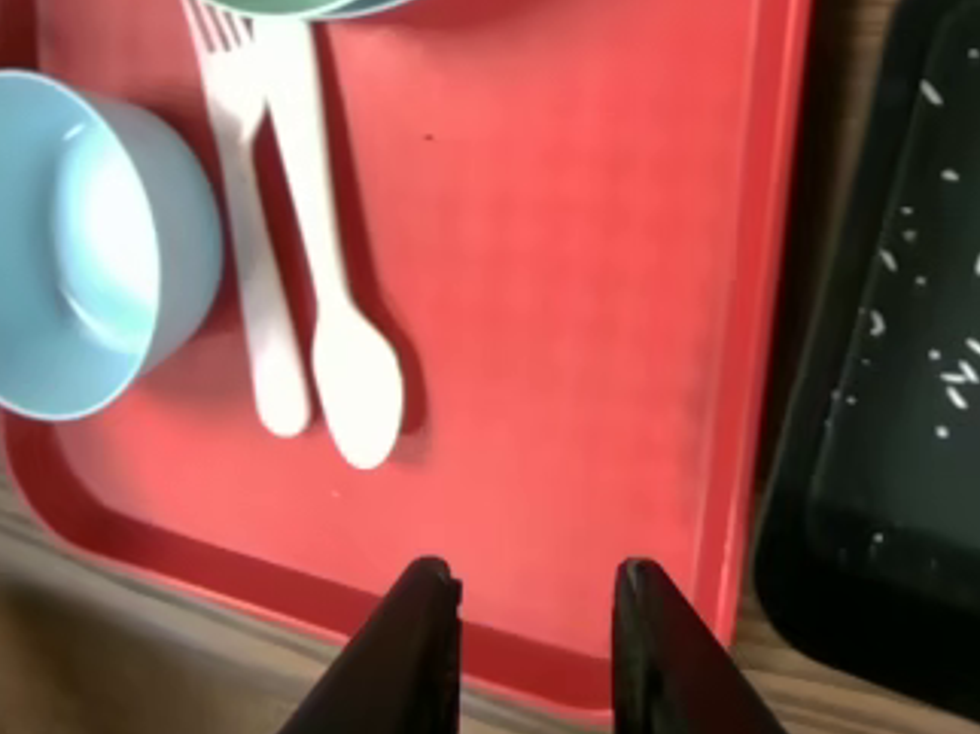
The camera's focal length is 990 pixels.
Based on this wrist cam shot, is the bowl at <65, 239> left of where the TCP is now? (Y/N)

Y

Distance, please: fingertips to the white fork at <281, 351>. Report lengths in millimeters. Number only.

264

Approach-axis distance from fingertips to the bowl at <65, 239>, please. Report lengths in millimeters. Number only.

276

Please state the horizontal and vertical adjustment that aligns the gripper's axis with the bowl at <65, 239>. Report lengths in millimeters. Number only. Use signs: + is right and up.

[-184, -87]

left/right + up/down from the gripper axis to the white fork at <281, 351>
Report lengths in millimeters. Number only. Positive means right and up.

[-89, -107]

